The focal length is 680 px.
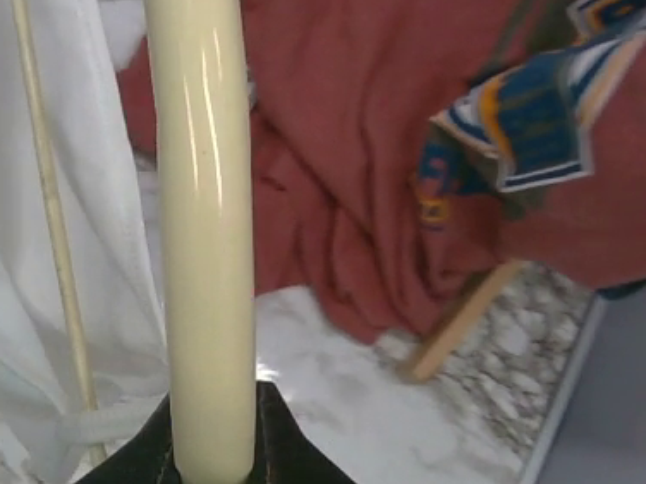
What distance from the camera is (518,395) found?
18.48 inches

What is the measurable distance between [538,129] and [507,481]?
0.857 ft

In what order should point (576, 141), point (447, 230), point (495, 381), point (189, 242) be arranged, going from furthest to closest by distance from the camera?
point (495, 381) → point (447, 230) → point (576, 141) → point (189, 242)

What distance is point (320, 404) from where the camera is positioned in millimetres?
422

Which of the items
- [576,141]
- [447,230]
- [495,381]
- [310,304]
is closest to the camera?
[576,141]

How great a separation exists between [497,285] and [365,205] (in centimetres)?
10.9

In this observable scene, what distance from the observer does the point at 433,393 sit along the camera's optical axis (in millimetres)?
449

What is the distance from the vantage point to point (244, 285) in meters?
0.089

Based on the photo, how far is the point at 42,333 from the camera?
0.202 metres

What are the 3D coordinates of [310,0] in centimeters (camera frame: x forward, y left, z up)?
(41.0, 0.9, 14.1)

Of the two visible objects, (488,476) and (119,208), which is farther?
(488,476)

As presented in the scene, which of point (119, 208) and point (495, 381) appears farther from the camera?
point (495, 381)

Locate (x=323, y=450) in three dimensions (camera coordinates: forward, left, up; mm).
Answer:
(417, -1, -132)

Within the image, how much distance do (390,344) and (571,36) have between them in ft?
0.675

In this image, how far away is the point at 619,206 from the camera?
0.875 ft

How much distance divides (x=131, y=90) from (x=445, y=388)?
276 mm

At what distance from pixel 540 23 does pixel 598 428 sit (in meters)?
0.273

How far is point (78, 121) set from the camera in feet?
0.590

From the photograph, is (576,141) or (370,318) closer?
(576,141)

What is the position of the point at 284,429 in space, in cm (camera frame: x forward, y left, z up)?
(10.9, 0.6, -3.1)

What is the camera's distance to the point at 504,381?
468mm

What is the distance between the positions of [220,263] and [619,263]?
9.19 inches

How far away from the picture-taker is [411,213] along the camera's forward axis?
40.7 centimetres
